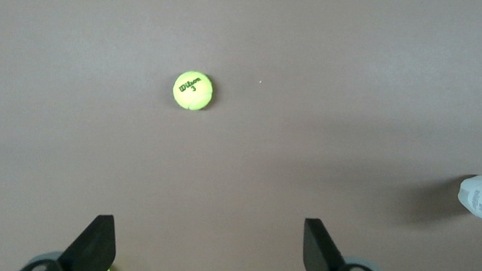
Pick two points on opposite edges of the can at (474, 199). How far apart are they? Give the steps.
Physical span ≈ 7.3 cm
Edge pixels: (474, 176), (474, 215)
Apparent span = 215 − 176 = 39 px
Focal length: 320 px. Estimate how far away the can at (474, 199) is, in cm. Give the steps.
Distance = focal length × physical span / apparent span = 320 × 7.3 / 39 = 59.9 cm
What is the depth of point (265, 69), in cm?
60.0
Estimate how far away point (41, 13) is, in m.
0.61
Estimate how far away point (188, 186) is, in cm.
62.5
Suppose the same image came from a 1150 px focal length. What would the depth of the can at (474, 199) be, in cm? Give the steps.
Distance = focal length × physical span / apparent span = 1150 × 7.3 / 39 = 215.3 cm
